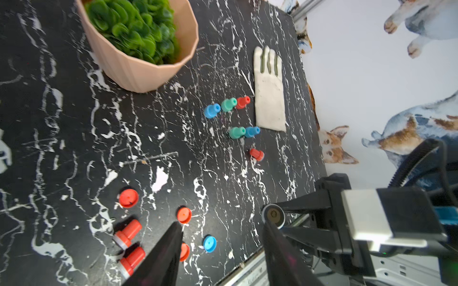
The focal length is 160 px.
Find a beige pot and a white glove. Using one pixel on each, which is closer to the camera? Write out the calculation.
Beige pot: at (137, 75), depth ≈ 20.7 cm
White glove: at (269, 99), depth ≈ 48.5 cm
Depths: 20.7 < 48.5
Closer to the camera: beige pot
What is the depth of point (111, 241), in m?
0.235
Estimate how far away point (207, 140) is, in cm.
35.3
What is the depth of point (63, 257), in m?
0.205
